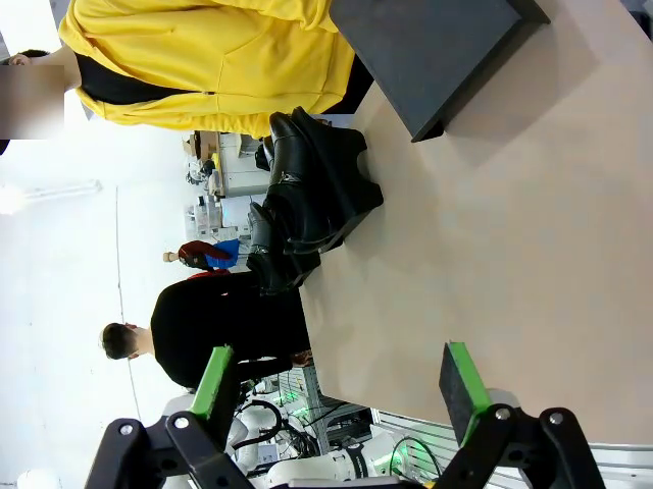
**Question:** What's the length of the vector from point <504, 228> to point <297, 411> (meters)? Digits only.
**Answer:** 1.919

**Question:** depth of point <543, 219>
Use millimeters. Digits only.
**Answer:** 330

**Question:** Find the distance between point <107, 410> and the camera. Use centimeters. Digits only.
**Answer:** 366.5

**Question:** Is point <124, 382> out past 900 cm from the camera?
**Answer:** no

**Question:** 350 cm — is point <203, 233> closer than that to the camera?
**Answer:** no

